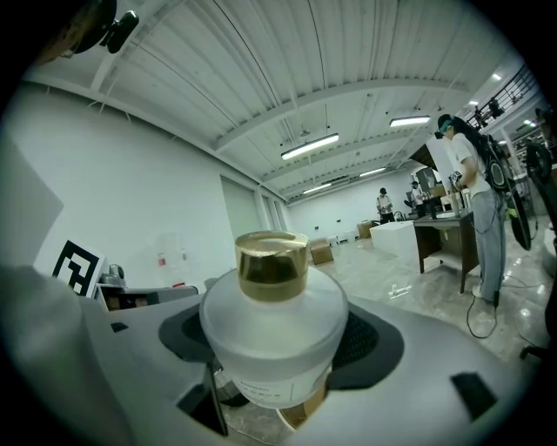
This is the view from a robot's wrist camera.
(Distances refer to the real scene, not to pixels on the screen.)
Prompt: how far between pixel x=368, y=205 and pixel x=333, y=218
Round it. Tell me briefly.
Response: ~5ft

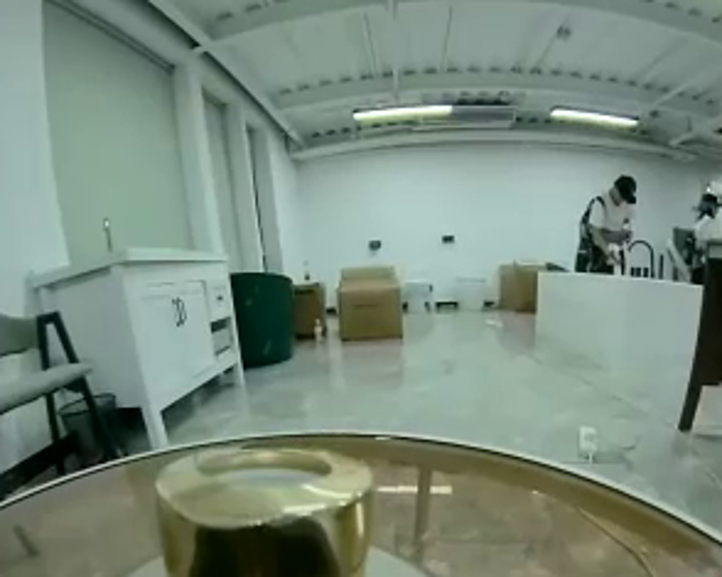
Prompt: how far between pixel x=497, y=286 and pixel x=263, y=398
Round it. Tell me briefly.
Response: ~16ft

